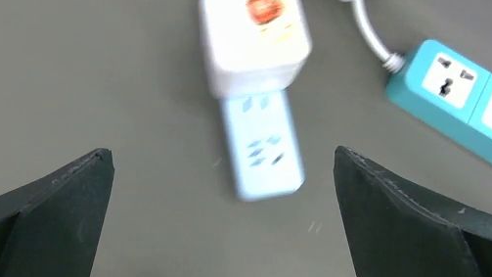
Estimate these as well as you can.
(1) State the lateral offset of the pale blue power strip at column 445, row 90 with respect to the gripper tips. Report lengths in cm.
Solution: 17 cm to the right.
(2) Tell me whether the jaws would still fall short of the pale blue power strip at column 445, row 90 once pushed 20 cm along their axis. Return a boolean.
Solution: False
